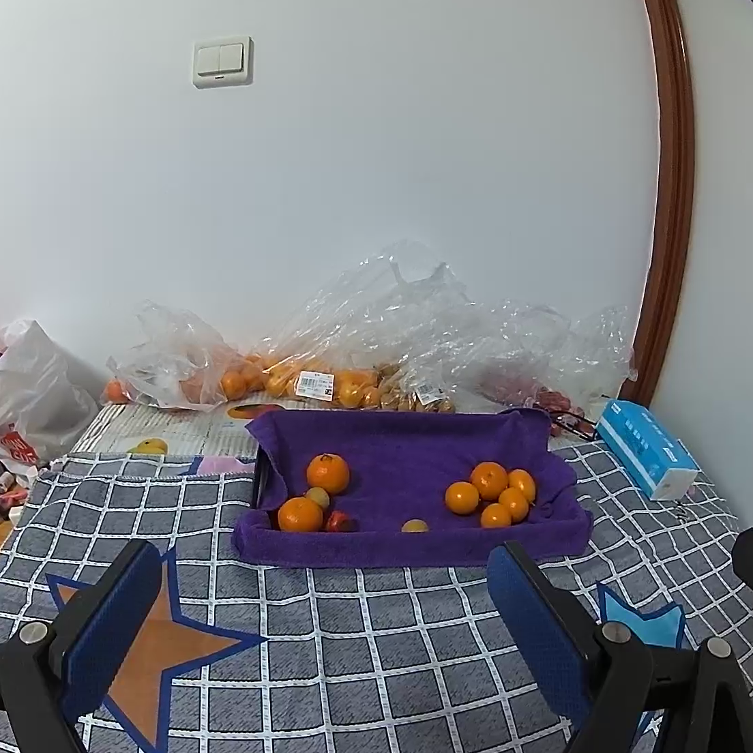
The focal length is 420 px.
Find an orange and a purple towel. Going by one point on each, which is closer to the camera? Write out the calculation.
Orange: at (325, 472), depth: about 41.4 cm
Purple towel: at (401, 457), depth: about 49.2 cm
Comparison: 41.4 < 49.2
Closer to the camera: orange
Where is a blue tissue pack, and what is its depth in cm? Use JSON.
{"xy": [655, 460], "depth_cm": 40.6}
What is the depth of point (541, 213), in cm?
55.6
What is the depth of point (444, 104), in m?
0.472
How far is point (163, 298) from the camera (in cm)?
61.7
